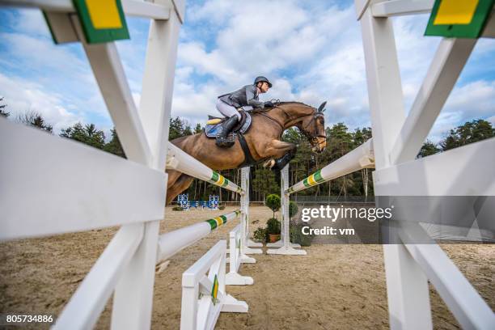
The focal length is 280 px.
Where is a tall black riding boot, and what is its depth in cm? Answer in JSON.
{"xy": [226, 132], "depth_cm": 341.3}
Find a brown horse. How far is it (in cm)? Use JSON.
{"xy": [255, 142], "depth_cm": 350.5}
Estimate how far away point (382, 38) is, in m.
1.240
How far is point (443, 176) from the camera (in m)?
0.921
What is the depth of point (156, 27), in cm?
119.4
